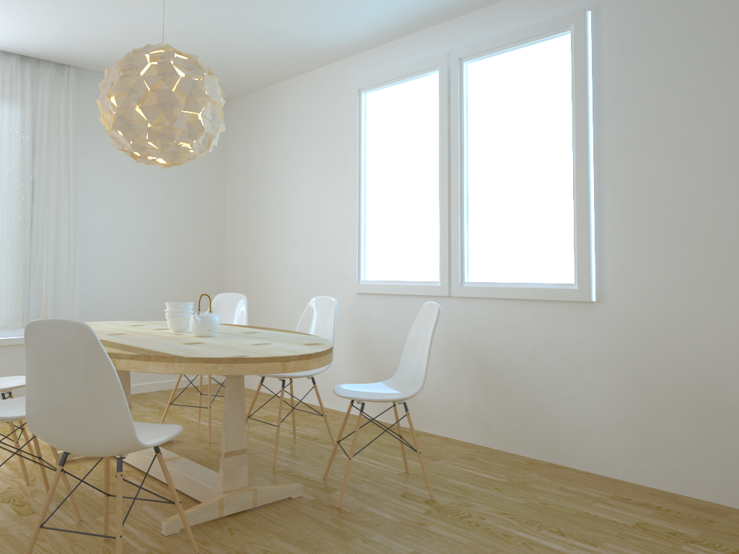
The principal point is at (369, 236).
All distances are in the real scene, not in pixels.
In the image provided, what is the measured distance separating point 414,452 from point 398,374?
2.20 feet

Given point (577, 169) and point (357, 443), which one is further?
point (357, 443)

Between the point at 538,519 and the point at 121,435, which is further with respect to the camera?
the point at 538,519

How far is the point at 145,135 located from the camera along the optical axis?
309 cm

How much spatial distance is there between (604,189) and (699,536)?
1.66 m

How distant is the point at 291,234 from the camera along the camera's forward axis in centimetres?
537

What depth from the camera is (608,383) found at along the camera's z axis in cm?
331

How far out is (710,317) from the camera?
296 cm

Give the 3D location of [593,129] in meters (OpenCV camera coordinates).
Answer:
(1.20, -0.58, 3.43)

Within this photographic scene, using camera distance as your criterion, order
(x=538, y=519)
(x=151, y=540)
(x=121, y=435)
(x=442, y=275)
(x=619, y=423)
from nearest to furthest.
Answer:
(x=121, y=435), (x=151, y=540), (x=538, y=519), (x=619, y=423), (x=442, y=275)

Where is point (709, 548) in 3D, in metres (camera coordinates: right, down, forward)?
(1.30, 1.19, 2.44)

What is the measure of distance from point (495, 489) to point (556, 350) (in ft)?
2.79

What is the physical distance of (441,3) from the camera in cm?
394

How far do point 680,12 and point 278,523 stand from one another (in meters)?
3.01

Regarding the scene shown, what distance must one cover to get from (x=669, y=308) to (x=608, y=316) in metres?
0.31

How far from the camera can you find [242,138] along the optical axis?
5.99 m

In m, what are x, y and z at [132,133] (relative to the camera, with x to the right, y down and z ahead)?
(-1.15, -0.50, 3.10)

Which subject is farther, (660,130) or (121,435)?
(660,130)

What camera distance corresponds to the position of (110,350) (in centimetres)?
259

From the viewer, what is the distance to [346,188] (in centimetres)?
488

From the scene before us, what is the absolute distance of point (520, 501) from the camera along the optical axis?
2931 millimetres

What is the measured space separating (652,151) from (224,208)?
13.4 ft

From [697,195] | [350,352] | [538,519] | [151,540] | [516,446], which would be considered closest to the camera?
[151,540]
